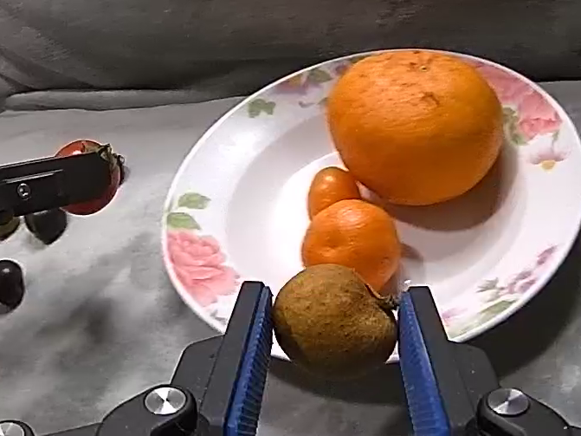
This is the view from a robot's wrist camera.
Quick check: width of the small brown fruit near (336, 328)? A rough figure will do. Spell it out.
Three centimetres
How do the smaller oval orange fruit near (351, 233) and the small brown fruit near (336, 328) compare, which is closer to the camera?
The small brown fruit
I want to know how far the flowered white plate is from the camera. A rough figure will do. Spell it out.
Twenty centimetres
